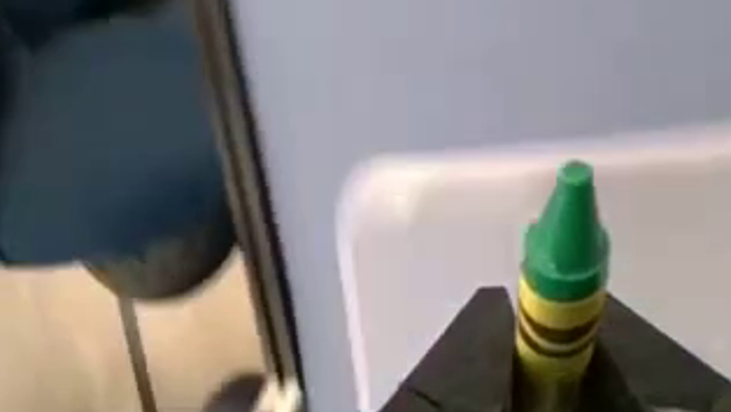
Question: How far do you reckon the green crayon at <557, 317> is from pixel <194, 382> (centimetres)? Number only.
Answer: 149.9

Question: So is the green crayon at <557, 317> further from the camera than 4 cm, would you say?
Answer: yes

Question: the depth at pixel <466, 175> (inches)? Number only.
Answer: 9.7

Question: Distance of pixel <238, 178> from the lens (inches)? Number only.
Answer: 12.9

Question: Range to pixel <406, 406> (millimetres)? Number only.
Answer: 69

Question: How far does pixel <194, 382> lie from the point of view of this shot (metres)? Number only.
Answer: 1.502

